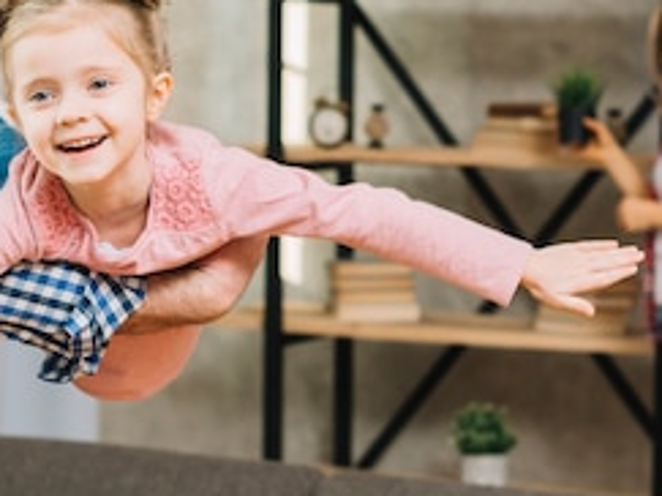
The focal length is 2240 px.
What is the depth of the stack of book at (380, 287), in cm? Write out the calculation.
Edge pixels: (330, 293), (417, 293)
Real size ≈ 21.7 cm
Size in the image = 417 − 330 = 87 px
Distance from the camera = focal length × real size ÷ size in the image = 2240 × 21.7 ÷ 87 = 558.7 cm
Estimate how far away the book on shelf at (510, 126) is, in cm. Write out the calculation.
Edge pixels: (472, 141), (557, 140)
Real size ≈ 20.6 cm
Size in the image = √((557 − 472)² + (141 − 140)²) = 85 px
Distance from the camera = focal length × real size ÷ size in the image = 2240 × 20.6 ÷ 85 = 542.9 cm
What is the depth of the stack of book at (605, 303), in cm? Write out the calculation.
Edge pixels: (533, 329), (639, 298)
Real size ≈ 26.1 cm
Size in the image = √((639 − 533)² + (329 − 298)²) = 110 px
Distance from the camera = focal length × real size ÷ size in the image = 2240 × 26.1 ÷ 110 = 531.5 cm
